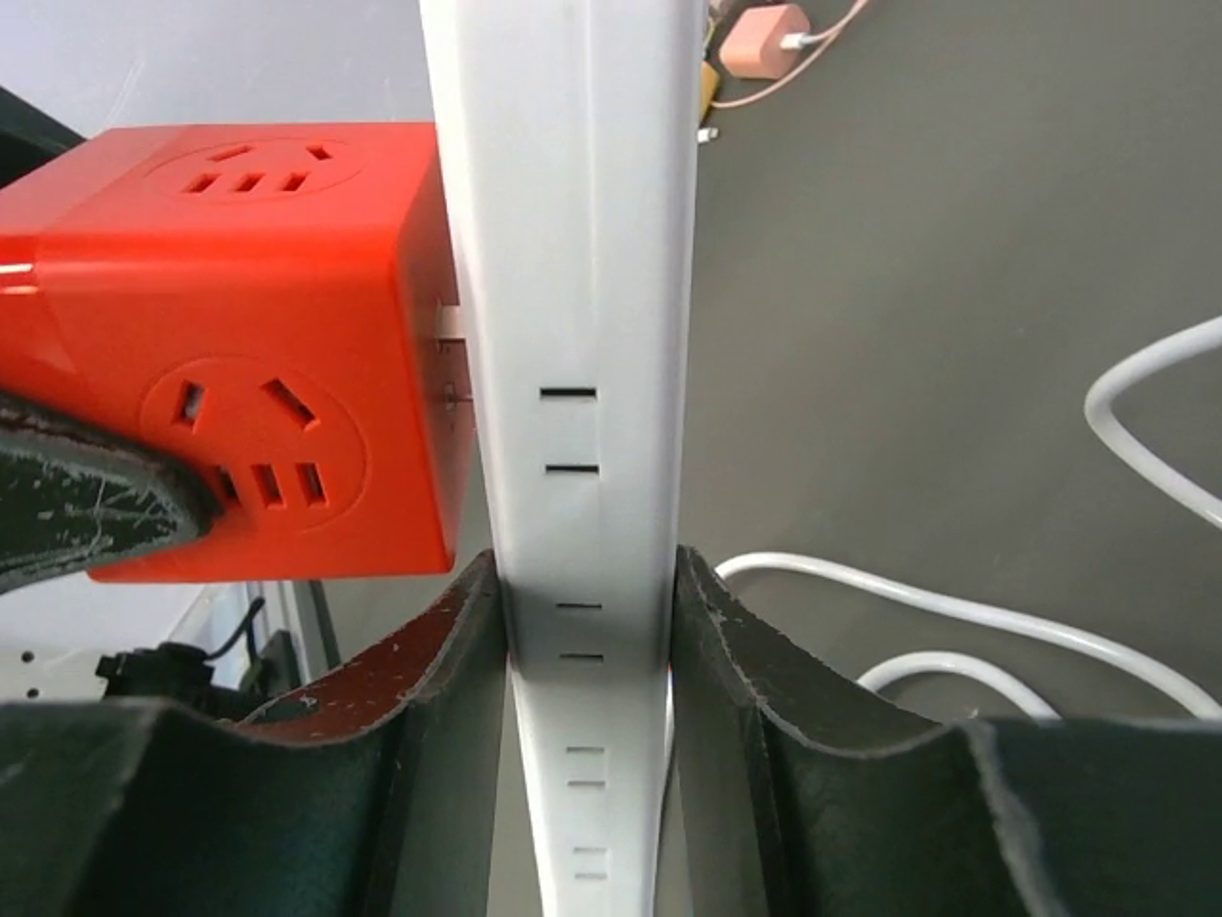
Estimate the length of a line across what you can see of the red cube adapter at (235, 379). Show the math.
Physical size ≈ 7.2 cm
Edges: (228, 127), (241, 578)
Size in pixels = √((241 − 228)² + (578 − 127)²) = 451 px
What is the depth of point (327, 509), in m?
0.11
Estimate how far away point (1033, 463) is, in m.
0.28
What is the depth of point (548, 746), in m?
0.14
